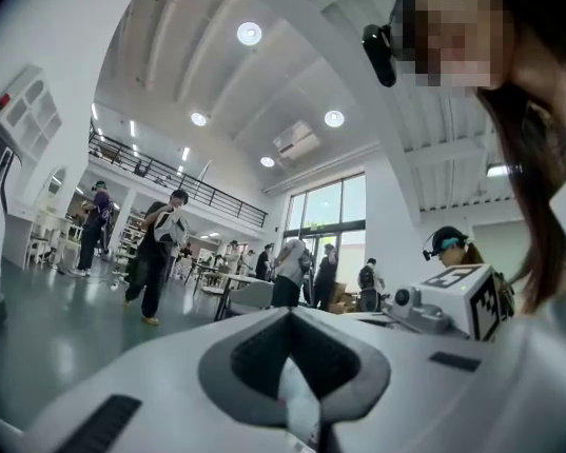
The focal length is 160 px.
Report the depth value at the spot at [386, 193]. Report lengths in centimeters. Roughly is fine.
310 centimeters
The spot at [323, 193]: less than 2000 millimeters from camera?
Nope
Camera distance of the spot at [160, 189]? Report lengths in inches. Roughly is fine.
131 inches
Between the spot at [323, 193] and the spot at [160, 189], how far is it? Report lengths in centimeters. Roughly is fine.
441 centimeters
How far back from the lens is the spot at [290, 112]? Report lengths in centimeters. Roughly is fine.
332 centimeters
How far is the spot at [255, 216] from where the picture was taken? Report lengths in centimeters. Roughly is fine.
538 centimeters
